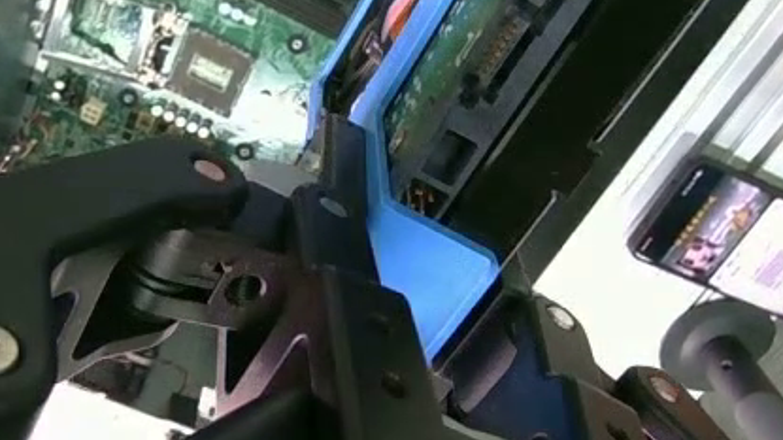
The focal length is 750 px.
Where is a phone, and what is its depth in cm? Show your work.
Location: (757, 236)
Opposite edges: (736, 300), (782, 192)
Size in pixels = √((782 - 736)² + (300 - 192)²) = 117 px
Physical size ≈ 8.1 cm
Distance from the camera = focal length × physical size / size in pixels = 750 × 8.1 / 117 = 51.9 cm
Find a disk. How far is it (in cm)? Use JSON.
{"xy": [502, 2], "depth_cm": 12.8}
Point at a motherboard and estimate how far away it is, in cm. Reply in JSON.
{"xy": [183, 38], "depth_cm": 42.2}
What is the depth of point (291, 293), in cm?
10.2
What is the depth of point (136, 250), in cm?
10.0
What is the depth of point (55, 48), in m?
0.413
